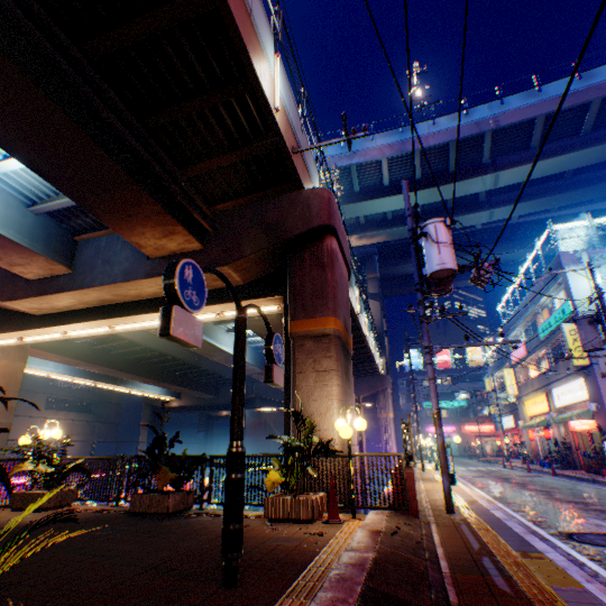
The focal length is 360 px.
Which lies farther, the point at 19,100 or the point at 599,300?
the point at 599,300

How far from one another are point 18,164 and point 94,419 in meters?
51.4

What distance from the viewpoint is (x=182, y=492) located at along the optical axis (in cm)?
810

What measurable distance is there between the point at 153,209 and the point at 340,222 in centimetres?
612

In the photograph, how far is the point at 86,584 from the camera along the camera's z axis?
3.73 metres

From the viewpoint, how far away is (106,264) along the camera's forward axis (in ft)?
42.0

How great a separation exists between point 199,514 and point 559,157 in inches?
1394

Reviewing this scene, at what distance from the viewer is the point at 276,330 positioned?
793 inches

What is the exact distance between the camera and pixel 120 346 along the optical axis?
28.2m

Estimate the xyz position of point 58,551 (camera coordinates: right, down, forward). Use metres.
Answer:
(-3.56, 3.63, 4.98)

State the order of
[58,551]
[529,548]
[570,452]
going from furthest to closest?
[570,452], [529,548], [58,551]

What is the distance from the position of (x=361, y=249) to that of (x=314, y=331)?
37.5m

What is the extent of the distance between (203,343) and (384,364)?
80.5ft

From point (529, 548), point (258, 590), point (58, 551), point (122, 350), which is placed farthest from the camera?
point (122, 350)

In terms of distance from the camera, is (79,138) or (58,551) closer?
(58,551)

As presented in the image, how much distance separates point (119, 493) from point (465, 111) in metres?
34.2

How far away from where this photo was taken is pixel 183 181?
10.5 m

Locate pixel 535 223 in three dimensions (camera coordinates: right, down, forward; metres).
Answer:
(27.31, -9.18, 43.26)

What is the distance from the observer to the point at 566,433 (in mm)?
24628

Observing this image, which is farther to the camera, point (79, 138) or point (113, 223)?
point (113, 223)

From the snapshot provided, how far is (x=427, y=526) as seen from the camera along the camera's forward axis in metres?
7.04

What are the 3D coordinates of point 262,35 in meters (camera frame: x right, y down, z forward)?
(-0.98, -6.28, 8.81)

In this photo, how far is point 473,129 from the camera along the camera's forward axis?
96.1ft
